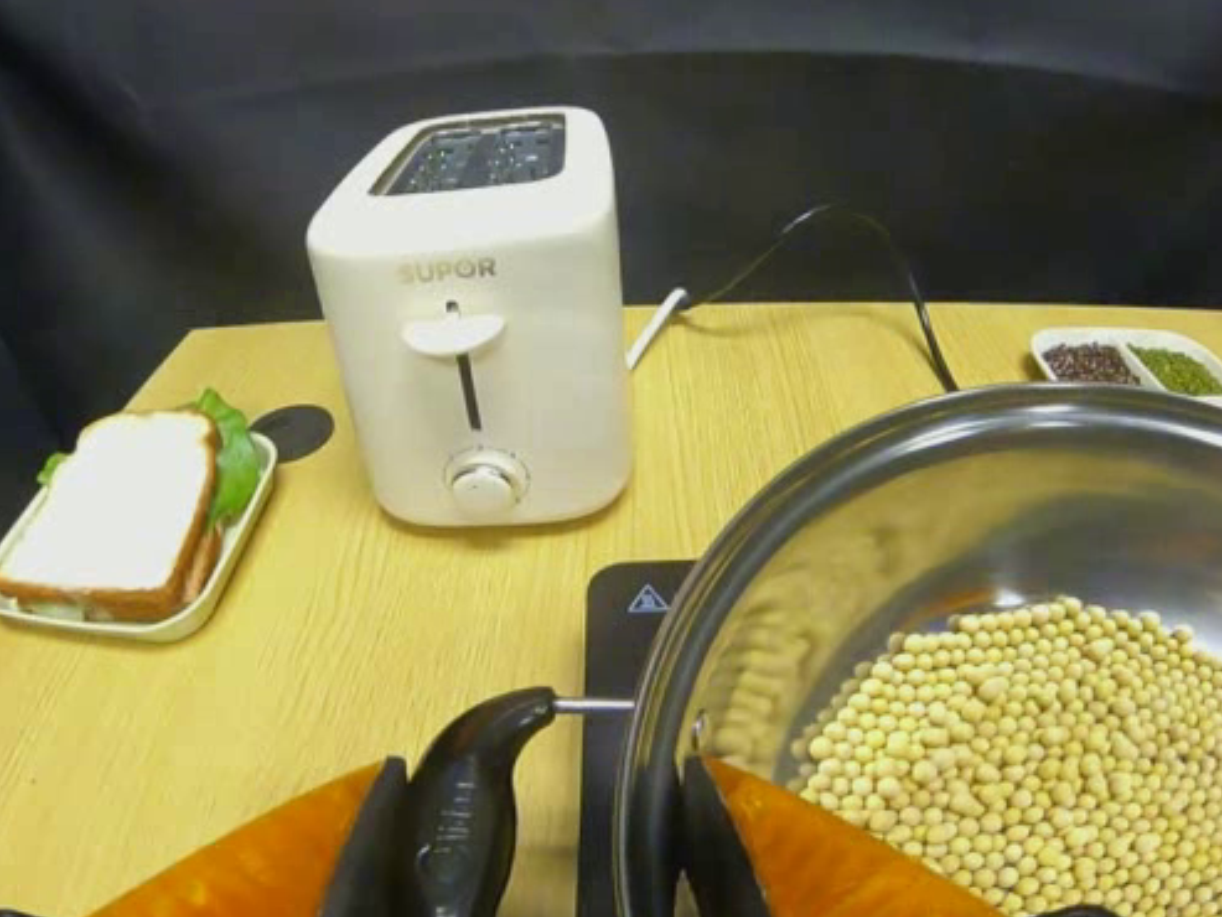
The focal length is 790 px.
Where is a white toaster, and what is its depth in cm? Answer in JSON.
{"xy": [467, 221], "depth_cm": 26.1}
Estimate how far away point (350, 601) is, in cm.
31.0
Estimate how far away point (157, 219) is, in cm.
53.5
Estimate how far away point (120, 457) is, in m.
0.327
